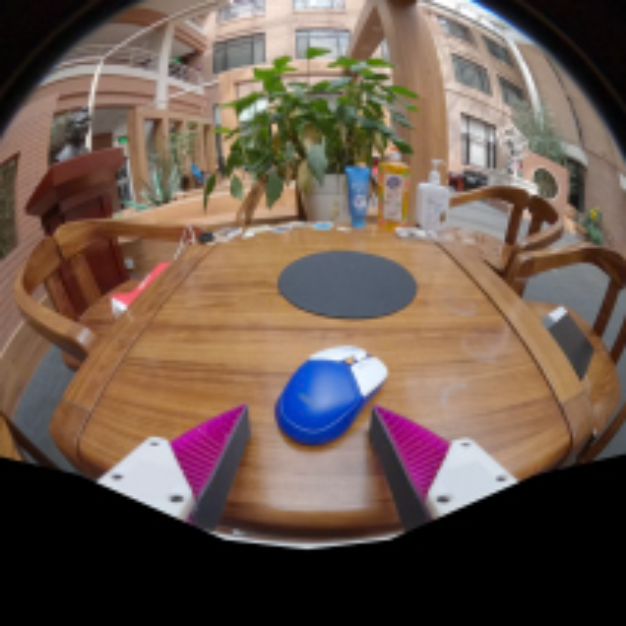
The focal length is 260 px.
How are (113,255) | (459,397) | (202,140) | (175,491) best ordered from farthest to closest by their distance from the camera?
(202,140) > (113,255) > (459,397) > (175,491)

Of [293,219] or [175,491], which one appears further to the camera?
[293,219]

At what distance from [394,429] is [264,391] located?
0.13 meters

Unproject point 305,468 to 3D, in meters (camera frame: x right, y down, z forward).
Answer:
(-0.005, 0.114, 0.165)

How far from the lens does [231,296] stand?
0.37 m

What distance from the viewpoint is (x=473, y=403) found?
0.649 feet

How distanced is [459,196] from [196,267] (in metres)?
1.40

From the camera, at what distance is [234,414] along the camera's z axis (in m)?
0.14

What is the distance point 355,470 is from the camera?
0.529 feet

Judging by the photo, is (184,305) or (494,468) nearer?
(494,468)

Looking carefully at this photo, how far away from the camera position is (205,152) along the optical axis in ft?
19.42

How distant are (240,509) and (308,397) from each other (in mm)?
100

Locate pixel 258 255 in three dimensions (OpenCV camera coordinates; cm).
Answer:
(-10.7, -11.3, 49.1)

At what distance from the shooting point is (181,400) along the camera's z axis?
0.21m

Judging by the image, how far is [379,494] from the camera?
0.14 m

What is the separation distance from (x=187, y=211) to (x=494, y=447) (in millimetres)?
2452

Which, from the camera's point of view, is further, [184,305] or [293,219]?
[293,219]

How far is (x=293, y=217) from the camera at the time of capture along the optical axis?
1.56m

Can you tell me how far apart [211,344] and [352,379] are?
17.4 centimetres

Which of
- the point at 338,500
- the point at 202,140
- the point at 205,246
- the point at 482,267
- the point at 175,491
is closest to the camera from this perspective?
the point at 175,491

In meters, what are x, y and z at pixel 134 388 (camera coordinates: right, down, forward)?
(-0.193, 0.081, 0.221)

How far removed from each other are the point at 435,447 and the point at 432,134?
1.84 m

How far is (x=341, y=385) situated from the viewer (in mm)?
188
